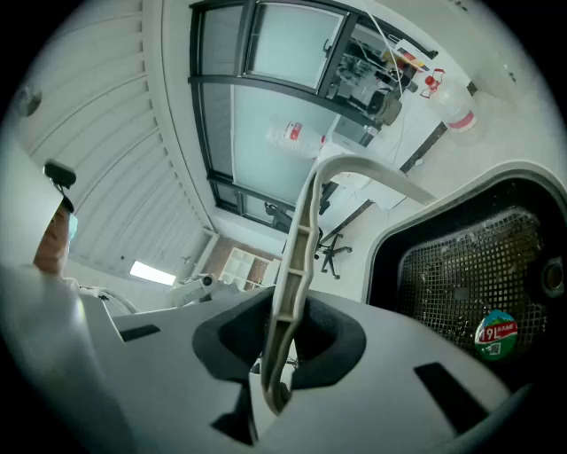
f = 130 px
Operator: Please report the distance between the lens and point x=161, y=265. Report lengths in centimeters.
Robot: approx. 216 cm
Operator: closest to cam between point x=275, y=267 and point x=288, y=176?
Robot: point x=288, y=176
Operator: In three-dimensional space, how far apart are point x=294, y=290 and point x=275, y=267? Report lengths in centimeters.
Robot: approx. 390 cm
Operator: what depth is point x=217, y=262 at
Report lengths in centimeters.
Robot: approx. 371 cm
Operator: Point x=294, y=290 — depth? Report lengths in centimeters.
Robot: approx. 9 cm
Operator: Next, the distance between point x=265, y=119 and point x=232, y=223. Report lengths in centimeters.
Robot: approx. 245 cm
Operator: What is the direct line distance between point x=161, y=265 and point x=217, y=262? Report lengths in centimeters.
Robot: approx. 167 cm
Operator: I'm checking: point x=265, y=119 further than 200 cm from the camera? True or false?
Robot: false
